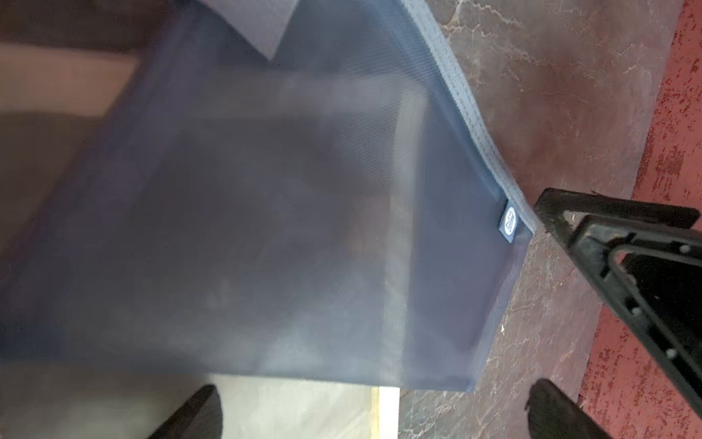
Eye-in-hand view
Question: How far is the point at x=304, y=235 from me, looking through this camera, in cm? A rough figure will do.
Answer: The point at x=304, y=235 sits about 11 cm away.

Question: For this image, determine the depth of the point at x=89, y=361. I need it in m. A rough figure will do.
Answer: Depth: 0.08 m.

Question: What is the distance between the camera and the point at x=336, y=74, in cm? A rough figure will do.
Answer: I'd estimate 10 cm.

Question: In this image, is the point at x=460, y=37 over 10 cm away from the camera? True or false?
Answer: True.

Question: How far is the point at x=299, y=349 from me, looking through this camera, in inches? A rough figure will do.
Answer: Somewhere near 5 in.

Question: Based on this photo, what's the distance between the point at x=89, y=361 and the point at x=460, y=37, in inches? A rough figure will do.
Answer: roughly 6 in

